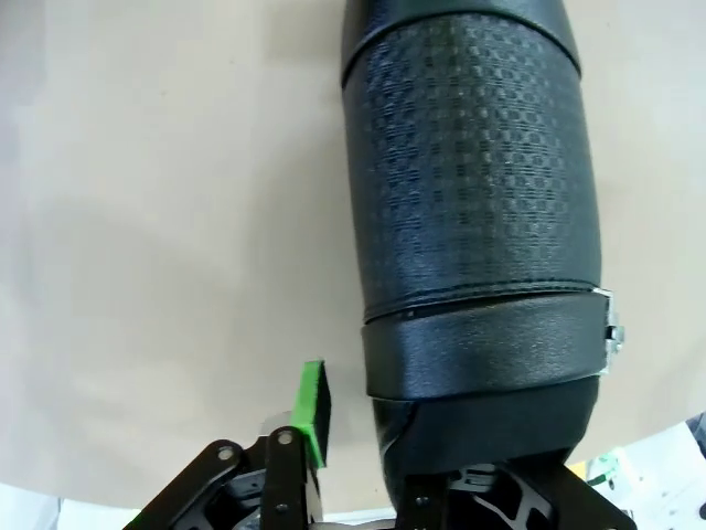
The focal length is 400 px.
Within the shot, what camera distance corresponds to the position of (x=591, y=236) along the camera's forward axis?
0.294 feet

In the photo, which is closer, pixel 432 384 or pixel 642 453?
pixel 432 384

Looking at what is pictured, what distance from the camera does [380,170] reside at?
9.5cm

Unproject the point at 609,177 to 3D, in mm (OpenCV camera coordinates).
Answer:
(120, -44, 159)

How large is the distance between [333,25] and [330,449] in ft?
0.725

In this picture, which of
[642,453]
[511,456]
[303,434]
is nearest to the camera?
[511,456]

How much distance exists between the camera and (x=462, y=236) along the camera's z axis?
86 mm

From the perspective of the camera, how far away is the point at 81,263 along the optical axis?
15.9 centimetres

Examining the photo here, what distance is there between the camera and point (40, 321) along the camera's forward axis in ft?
0.564

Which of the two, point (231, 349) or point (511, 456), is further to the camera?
point (231, 349)

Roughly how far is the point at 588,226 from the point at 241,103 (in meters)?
0.123

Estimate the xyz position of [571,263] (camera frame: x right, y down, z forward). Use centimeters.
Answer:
(5.1, -0.2, 8.5)

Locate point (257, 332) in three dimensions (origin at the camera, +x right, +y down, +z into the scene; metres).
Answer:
(-0.046, 0.029, 0.183)

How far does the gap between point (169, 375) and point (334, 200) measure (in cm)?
12.9

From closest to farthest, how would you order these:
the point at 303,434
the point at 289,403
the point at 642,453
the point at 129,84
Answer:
1. the point at 303,434
2. the point at 129,84
3. the point at 289,403
4. the point at 642,453

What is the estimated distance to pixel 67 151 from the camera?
135 mm

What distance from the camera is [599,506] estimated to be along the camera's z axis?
0.065 meters

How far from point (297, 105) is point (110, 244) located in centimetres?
10.3

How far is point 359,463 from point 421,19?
23.9 cm

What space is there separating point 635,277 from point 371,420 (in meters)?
0.171

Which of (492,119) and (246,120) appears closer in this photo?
(492,119)

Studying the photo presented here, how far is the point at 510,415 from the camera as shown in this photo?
0.267ft

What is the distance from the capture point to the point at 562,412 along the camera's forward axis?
3.19 inches
